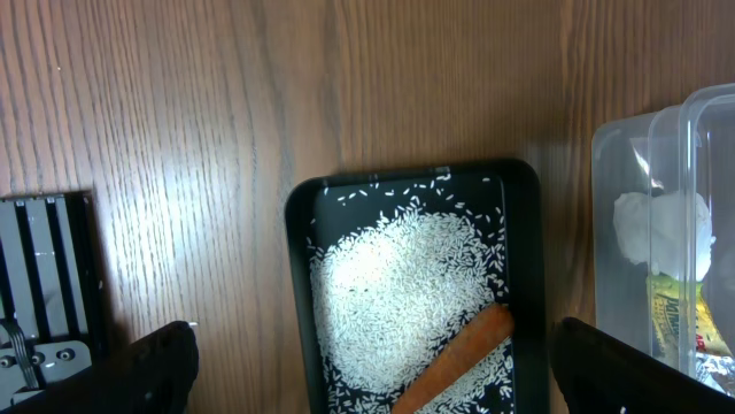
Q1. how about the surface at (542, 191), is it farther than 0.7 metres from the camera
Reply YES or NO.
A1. NO

